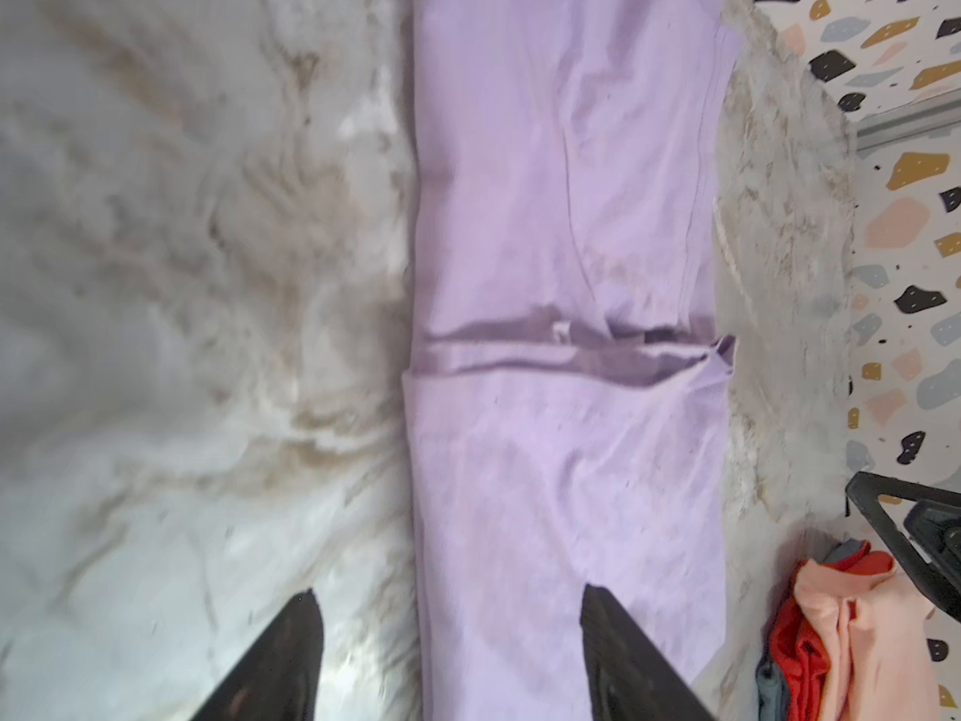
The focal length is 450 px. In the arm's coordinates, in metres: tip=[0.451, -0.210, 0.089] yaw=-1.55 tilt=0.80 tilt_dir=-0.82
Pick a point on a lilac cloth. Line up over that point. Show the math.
Lilac cloth: pixel (577, 50)
Going straight down, the gripper lands at: (316, 528)
Error right in the image ≈ 0.124 m
Error up in the image ≈ 0.197 m
Image right, in the arm's axes = (cos(yaw), sin(yaw)) = (cos(-1.55), sin(-1.55)) = (0.021, -1.000)
Image up, in the arm's axes = (-sin(yaw), cos(yaw)) = (1.000, 0.021)
Move = error right * image right + error up * image up = 0.124 * (0.021, -1.000) + 0.197 * (1.000, 0.021) = (0.200, -0.120) m
New position = tip + move = (0.451, -0.210) + (0.200, -0.120) = (0.651, -0.330) m
Length of the move = sqrt(0.200^2 + (-0.120)^2) = 0.233 m
Lined up to begin with (within 0.02 m)? 0.233 >= 0.02, so no
